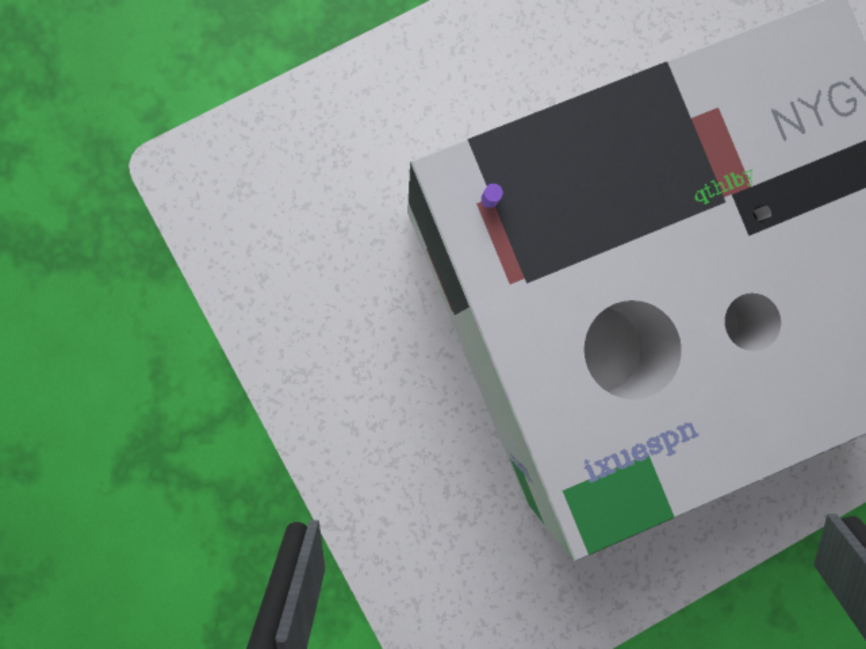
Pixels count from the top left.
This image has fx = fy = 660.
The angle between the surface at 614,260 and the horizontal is 0°.
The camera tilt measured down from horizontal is 87°.
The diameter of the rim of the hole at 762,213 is 5 millimetres.
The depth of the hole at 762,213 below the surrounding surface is 7 millimetres.
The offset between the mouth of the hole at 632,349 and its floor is 30 millimetres.
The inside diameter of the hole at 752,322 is 16 millimetres.
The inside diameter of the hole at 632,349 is 27 millimetres.
